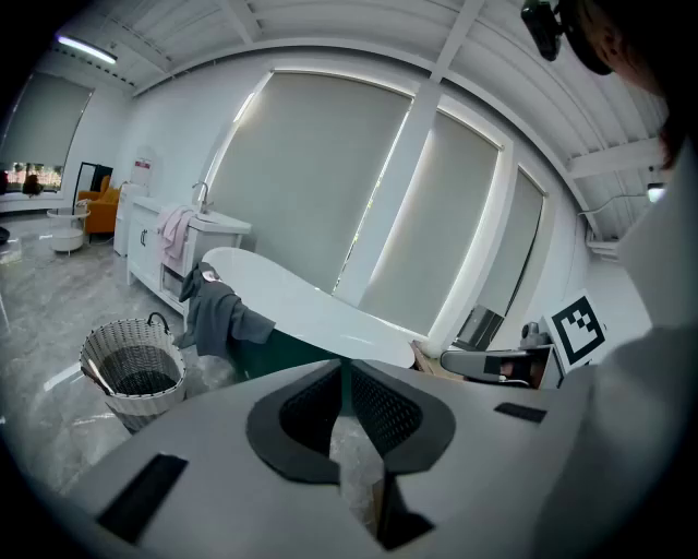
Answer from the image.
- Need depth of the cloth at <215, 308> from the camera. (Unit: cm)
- About 48.1 centimeters from the camera.
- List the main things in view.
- Bathtub, basket, dark cloth, pink towel, sink cabinet, orange chair, window blinds, black-and-white marker.
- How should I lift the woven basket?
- Gently, by its handles.
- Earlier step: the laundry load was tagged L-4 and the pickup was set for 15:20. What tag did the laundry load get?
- The laundry load was tagged L-4.
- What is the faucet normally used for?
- It is used to run water into the sink.
